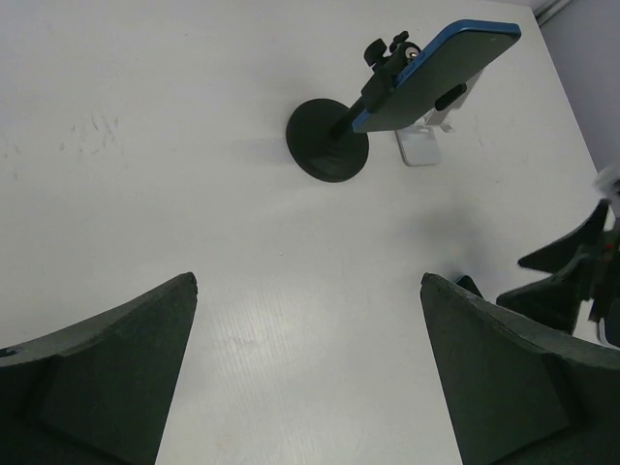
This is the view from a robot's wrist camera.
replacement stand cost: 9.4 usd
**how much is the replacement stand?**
9.4 usd

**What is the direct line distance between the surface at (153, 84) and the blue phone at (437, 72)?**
30.2 cm

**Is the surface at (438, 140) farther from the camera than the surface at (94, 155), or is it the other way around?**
the surface at (438, 140)

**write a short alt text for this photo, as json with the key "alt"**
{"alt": "a blue phone on a black round-based stand on a white table, seen from between two dark gripper fingers"}

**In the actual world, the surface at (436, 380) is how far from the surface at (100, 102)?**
49.5 cm

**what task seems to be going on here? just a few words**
maybe placing or removing a phone on a stand

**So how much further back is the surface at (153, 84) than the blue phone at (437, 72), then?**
12.7 cm

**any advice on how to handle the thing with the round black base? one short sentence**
hold the base steady so it doesn't tip over when you touch the top.

